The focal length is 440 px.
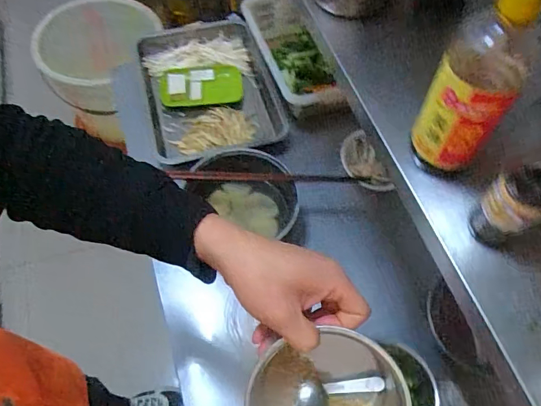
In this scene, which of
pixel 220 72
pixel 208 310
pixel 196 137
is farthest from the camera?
pixel 220 72

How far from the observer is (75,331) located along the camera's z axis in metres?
1.393

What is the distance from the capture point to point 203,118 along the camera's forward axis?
969 mm

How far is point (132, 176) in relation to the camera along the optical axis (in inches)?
16.35

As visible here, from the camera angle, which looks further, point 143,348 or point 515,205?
point 143,348

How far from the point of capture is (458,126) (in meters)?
0.395

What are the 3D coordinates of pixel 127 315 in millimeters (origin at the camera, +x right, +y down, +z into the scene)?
(-459, 359, 1405)

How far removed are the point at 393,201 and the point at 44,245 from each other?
1130 millimetres

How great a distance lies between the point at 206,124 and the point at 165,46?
25.8 cm

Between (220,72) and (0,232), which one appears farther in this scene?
(0,232)

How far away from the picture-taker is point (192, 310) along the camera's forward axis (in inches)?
31.72

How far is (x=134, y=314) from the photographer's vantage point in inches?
55.21

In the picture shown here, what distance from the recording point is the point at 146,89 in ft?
3.398

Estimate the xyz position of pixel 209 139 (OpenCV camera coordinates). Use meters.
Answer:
(-0.132, -0.137, 0.943)

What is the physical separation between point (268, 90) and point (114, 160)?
0.653 metres

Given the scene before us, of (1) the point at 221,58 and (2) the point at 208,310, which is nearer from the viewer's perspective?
(2) the point at 208,310

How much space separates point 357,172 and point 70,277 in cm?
102.4

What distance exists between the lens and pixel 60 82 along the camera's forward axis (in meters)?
1.100

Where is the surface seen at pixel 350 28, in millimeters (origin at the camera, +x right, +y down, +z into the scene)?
(114, -250, 627)

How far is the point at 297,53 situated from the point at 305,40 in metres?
0.106

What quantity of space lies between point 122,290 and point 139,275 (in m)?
0.072

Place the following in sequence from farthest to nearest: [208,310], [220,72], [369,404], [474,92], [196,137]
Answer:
[220,72]
[196,137]
[208,310]
[369,404]
[474,92]

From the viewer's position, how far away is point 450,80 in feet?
1.230
